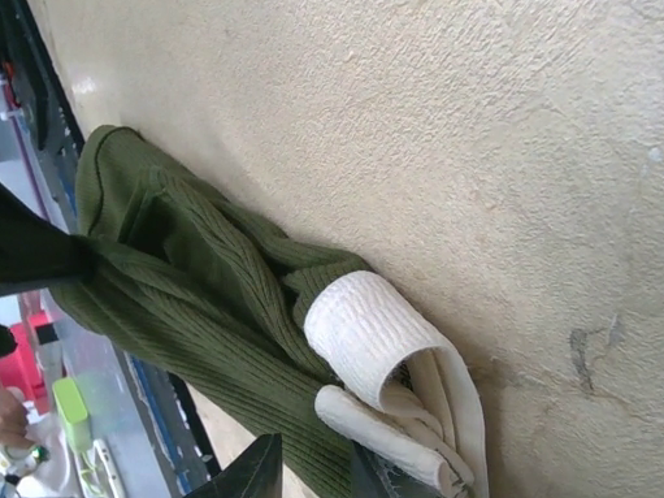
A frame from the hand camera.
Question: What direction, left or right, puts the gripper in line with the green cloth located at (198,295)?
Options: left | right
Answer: left

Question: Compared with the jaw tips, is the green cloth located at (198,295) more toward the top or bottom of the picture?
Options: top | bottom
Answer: top

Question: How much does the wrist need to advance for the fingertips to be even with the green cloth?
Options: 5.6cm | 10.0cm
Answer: 5.6cm

